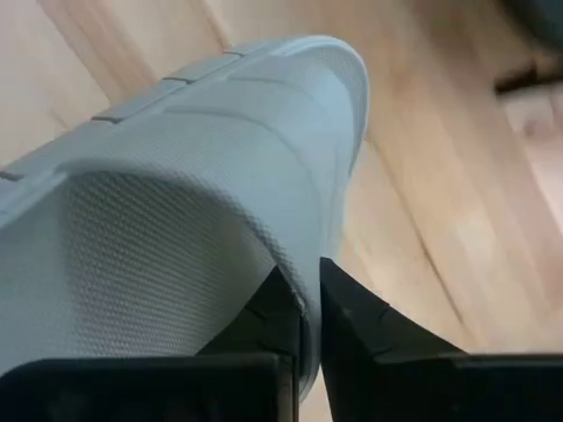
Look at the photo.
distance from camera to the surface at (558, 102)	10.2 inches
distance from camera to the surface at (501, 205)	10.2 inches
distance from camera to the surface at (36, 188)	3.4 inches
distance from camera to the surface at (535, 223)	10.5 inches
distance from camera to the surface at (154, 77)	8.0 inches
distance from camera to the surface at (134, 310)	4.8 inches
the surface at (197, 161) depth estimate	3.3 inches
